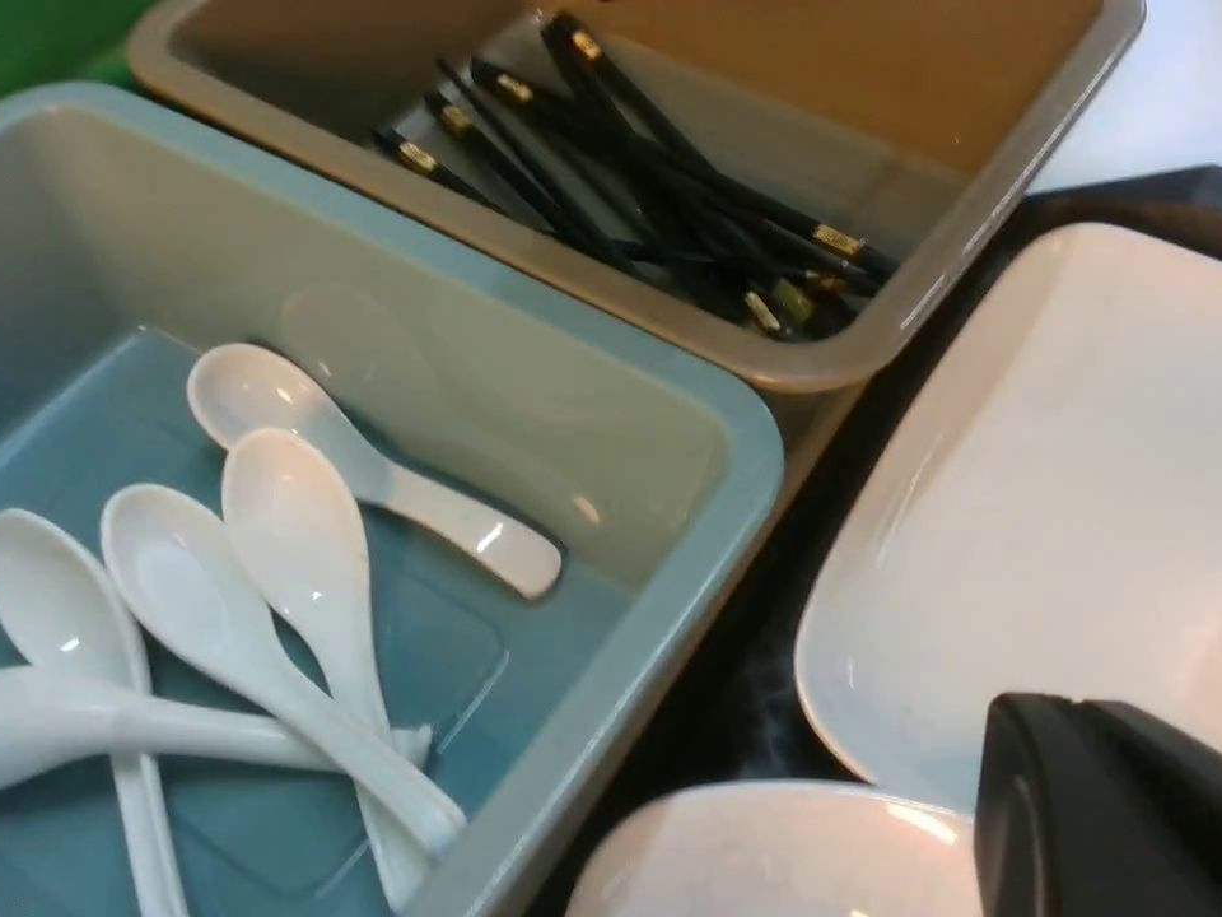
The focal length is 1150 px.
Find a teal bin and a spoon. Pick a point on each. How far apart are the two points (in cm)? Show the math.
Teal bin: pixel (89, 240), depth ≈ 40.4 cm
Spoon: pixel (253, 392), depth ≈ 38.7 cm
Offset across the image ≈ 8.3 cm
Depth offset = 40.4 - 38.7 = 1.7 cm
Distance = sqrt(offset across the image^2 + depth offset^2) = sqrt(8.3^2 + 1.7^2) = 8.5 cm
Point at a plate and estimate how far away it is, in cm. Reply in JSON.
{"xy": [1170, 409], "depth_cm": 38.4}
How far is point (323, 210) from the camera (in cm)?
34.1
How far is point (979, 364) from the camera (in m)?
0.393
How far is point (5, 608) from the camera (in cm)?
34.8
